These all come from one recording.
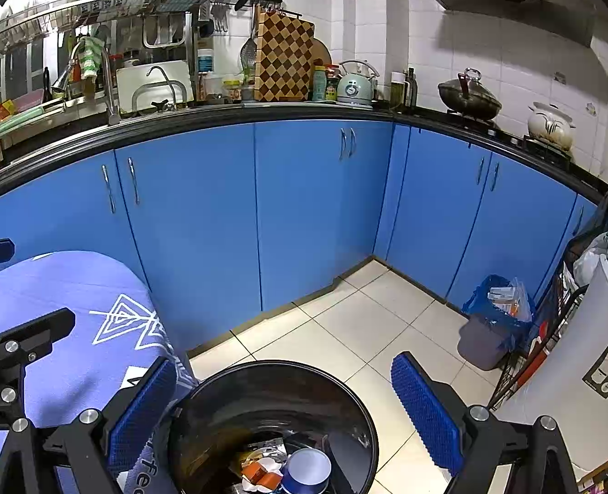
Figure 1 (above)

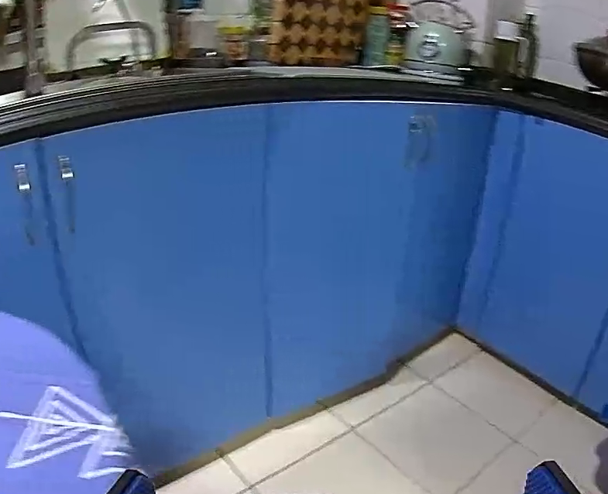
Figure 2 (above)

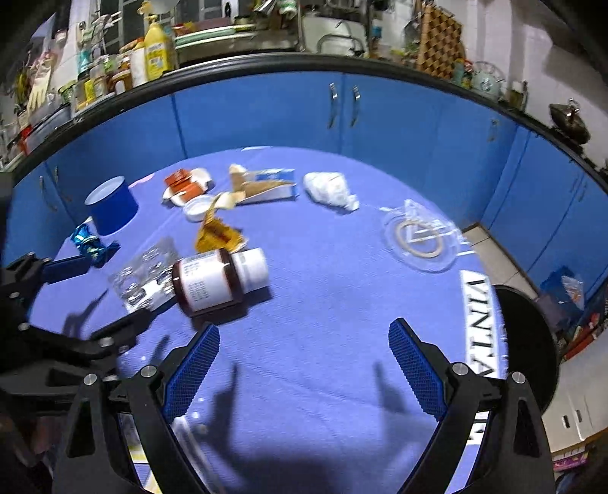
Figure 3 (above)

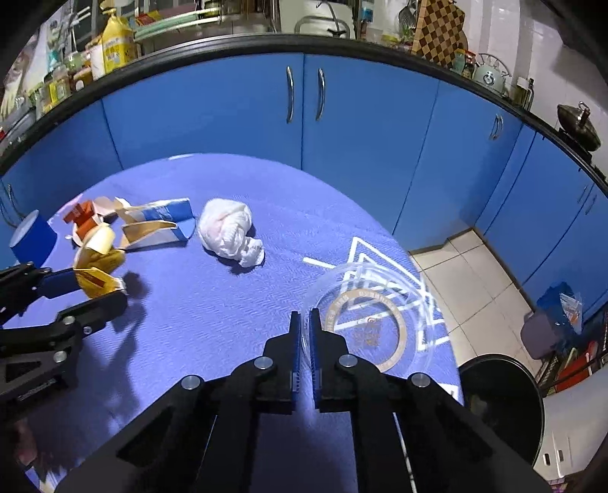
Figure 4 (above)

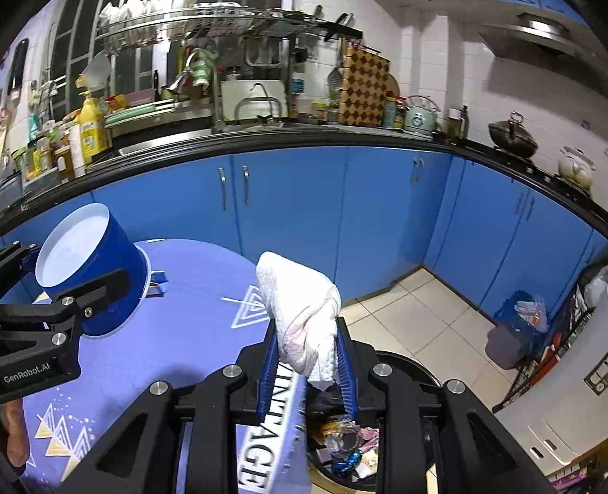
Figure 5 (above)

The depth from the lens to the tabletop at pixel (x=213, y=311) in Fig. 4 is 14.6 centimetres.
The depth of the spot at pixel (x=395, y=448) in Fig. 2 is 102.2 centimetres.
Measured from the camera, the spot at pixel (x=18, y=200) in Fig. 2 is 55.5 centimetres away.
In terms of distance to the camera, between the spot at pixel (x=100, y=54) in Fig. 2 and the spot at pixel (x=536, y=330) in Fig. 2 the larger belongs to the spot at pixel (x=536, y=330) in Fig. 2.
